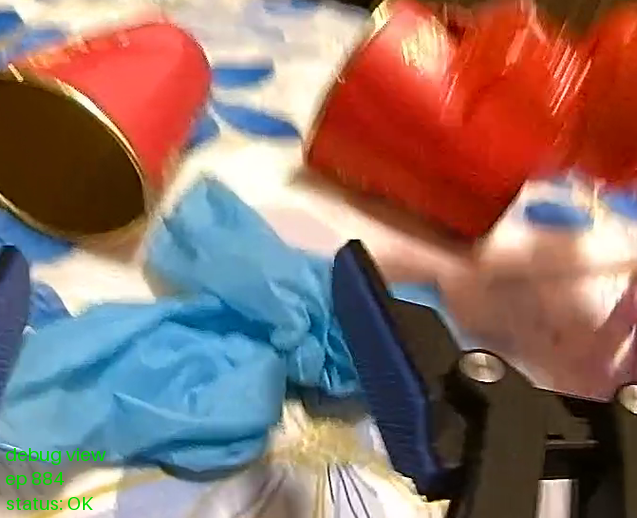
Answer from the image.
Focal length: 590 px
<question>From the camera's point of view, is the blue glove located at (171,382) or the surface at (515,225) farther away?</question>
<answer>The surface at (515,225).</answer>
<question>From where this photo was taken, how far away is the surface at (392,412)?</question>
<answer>Around 0.092 meters.</answer>
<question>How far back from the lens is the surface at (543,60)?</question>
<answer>Around 0.146 meters.</answer>
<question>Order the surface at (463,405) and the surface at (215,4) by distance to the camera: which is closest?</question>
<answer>The surface at (463,405).</answer>
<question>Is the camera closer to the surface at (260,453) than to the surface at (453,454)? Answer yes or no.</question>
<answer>No.</answer>
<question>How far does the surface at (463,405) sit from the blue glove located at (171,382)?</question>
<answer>Around 0.078 meters.</answer>
